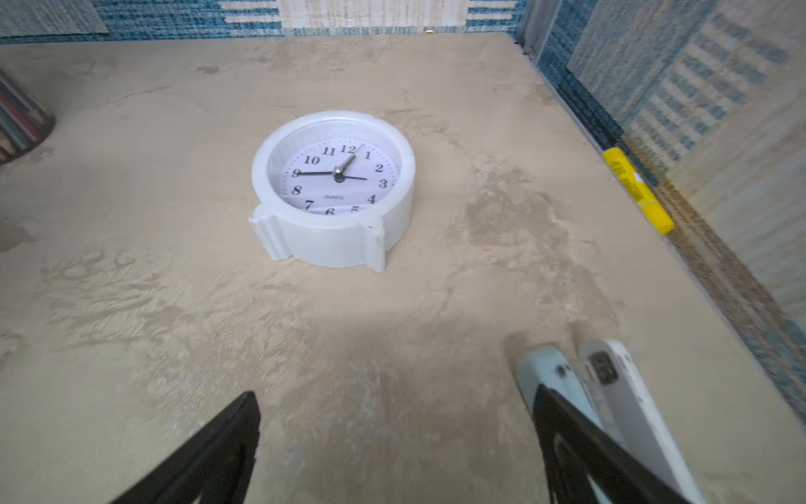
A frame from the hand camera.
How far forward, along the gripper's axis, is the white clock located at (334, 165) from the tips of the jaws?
5.9 in
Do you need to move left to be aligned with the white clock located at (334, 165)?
yes
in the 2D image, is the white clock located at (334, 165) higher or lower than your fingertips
higher
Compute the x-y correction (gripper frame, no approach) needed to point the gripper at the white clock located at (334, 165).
1.9 in left, then 1.8 in up
